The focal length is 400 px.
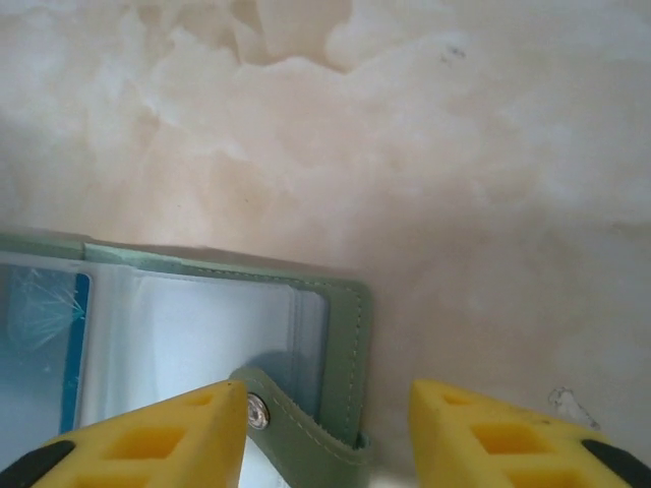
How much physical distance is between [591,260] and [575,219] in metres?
0.011

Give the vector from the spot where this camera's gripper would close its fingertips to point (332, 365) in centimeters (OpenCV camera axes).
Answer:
(0.1, -0.4, 1.5)

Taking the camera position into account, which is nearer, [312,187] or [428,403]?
[428,403]

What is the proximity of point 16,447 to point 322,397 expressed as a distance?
0.113 meters

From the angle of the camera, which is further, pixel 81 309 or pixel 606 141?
pixel 81 309

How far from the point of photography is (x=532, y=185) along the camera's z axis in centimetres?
10.0

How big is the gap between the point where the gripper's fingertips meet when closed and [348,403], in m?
0.018

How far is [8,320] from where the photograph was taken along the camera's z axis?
13.6 centimetres

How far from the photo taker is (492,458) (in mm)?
59

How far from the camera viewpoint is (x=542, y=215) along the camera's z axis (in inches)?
3.89

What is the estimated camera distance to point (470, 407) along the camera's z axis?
7.5 cm

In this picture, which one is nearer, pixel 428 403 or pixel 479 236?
pixel 428 403

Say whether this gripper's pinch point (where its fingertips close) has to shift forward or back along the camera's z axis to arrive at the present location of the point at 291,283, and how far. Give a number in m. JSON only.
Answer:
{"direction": "forward", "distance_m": 0.021}

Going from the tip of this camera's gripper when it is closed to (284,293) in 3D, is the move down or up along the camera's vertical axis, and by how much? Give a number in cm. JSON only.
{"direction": "up", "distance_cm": 2.3}

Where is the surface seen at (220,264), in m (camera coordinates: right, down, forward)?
(-0.033, 0.005, 0.124)

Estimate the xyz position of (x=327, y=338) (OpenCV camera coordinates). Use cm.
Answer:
(0.0, 2.4, 10.9)

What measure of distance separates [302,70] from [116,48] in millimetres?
72

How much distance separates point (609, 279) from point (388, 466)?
7.4 centimetres

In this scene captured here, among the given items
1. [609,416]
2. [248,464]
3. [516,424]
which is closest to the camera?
[516,424]

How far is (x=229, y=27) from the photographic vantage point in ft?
0.412

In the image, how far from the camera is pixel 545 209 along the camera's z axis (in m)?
0.099

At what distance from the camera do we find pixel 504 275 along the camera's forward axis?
0.332 feet

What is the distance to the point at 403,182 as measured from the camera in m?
0.109

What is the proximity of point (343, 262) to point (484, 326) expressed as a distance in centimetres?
4.1

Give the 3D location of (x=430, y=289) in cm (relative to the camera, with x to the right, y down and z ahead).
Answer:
(2.8, 1.1, 10.6)

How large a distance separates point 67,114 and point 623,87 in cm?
17.3

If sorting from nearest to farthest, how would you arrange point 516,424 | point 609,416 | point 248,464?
point 516,424
point 609,416
point 248,464
